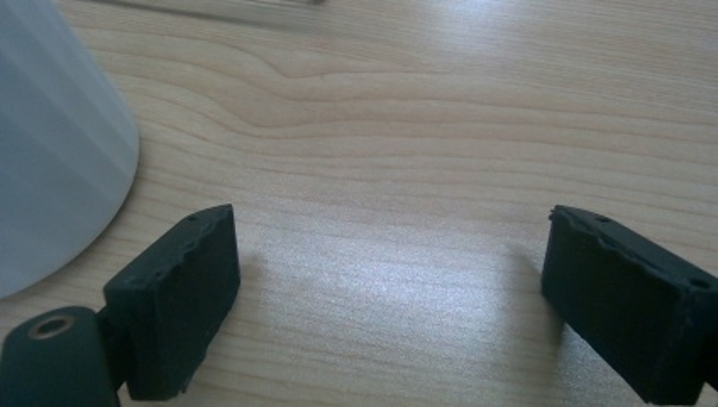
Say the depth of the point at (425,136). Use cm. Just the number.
13
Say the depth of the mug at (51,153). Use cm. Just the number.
8
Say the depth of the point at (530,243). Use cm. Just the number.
11
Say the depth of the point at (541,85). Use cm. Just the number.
14
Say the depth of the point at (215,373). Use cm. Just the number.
9
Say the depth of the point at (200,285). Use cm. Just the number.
7
